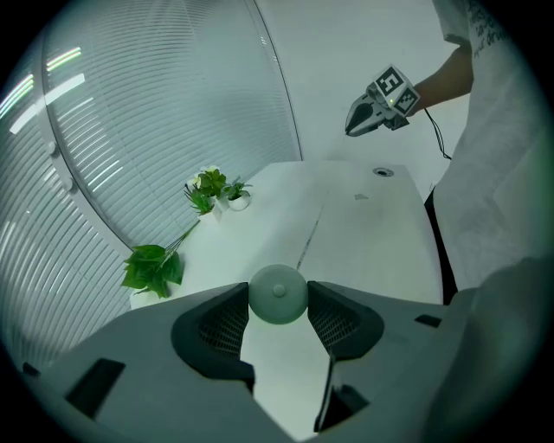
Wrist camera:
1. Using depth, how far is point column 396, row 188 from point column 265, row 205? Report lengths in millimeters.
380 millimeters
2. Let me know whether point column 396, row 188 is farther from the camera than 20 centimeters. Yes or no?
yes
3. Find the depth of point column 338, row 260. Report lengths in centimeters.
20.1 centimeters
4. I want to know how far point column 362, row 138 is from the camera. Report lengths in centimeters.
68.5 centimeters
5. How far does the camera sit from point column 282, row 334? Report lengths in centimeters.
14.2 centimeters
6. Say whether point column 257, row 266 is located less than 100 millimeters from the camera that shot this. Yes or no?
no
